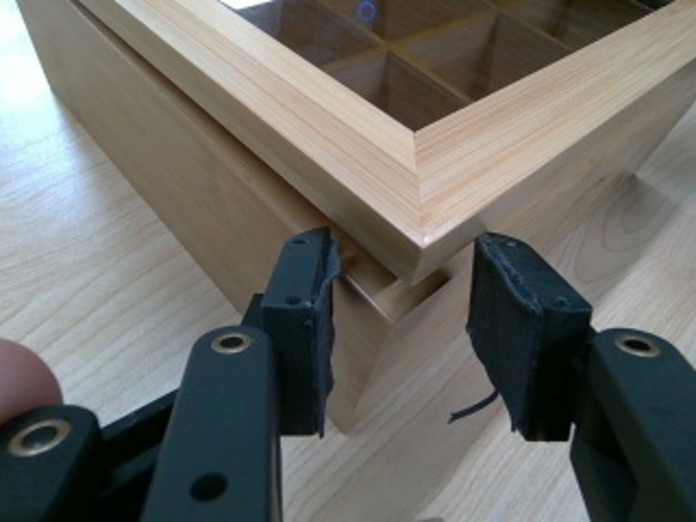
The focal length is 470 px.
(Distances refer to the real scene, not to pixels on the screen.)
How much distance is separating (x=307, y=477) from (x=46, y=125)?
0.202 metres

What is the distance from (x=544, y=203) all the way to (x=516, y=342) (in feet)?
0.211

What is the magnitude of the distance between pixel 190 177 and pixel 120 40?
0.158 feet

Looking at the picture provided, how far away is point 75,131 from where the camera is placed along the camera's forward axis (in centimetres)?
22.7

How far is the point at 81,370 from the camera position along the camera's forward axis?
158 millimetres

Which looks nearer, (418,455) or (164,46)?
(164,46)

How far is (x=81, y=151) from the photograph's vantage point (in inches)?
8.63

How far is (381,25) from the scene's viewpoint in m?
0.242

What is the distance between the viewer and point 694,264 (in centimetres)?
23.4

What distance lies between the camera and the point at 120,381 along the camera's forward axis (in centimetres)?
15.8

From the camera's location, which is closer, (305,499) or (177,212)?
(305,499)

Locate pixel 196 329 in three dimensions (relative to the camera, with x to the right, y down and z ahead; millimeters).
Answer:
(-55, 25, 173)

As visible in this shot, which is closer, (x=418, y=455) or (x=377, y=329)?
(x=377, y=329)

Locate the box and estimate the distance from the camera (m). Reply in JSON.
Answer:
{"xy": [418, 164], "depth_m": 0.091}

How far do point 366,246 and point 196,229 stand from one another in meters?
0.097

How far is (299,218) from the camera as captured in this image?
0.103m

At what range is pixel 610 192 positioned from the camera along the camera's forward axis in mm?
237

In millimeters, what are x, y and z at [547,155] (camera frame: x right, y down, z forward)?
(42, -22, 97)
